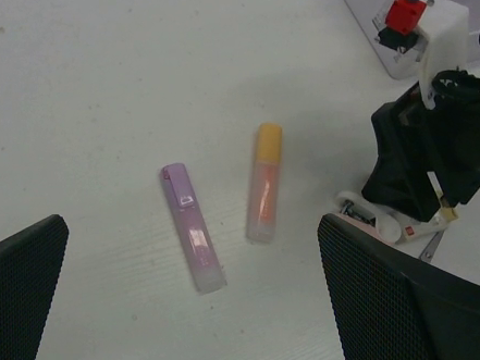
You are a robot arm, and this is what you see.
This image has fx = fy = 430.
Which direction, right or left, gets the lilac highlighter seen at (189, 224) over to the orange highlighter seen at (267, 160)?
Answer:
right
If the orange highlighter seen at (267, 160) were slid to the lilac highlighter seen at (189, 224), which way would it move in the image, down or up?
Answer:
down
Is the lilac highlighter seen at (189, 224) too big across to fit between gripper fingers set to 1 centimetre?
Answer:
yep
Is the orange highlighter seen at (267, 160) under 4.6 centimetres wide?
Answer:
yep
